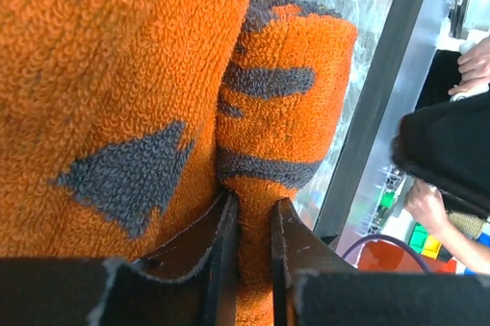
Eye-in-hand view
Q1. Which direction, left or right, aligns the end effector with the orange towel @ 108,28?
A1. Left.

